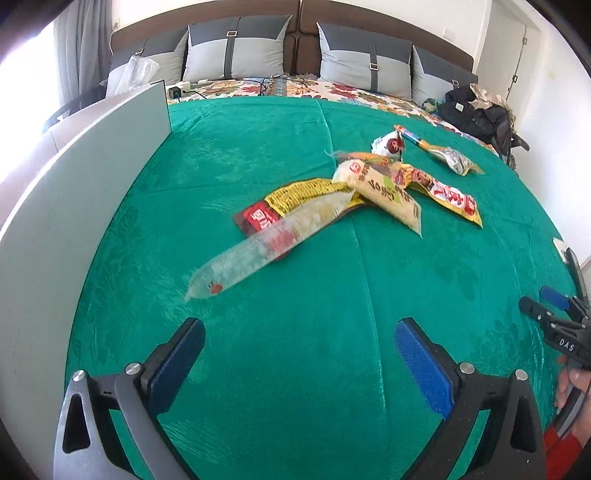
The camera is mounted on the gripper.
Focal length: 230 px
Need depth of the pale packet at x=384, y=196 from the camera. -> 7.9 inches
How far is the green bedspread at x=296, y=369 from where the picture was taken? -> 5.0 inches
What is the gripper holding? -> The gripper isn't holding anything.
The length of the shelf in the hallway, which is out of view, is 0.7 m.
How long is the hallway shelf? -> 0.7 m
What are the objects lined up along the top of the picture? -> Grey and white pillows
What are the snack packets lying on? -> The snack packets are lying on a green cloth.
